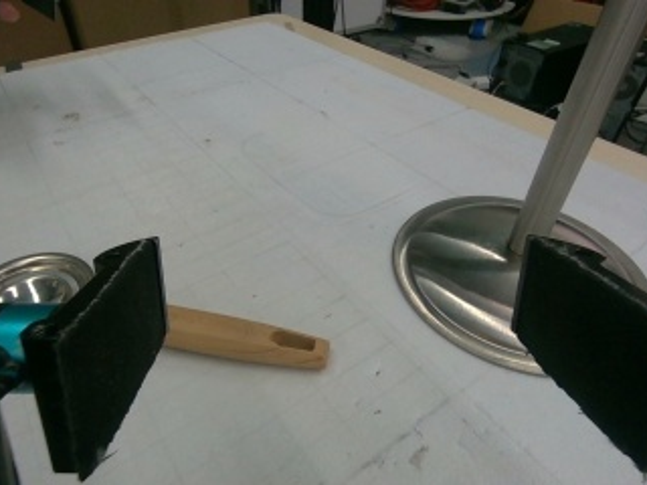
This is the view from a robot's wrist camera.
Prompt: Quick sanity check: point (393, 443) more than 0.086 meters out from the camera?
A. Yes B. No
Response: A

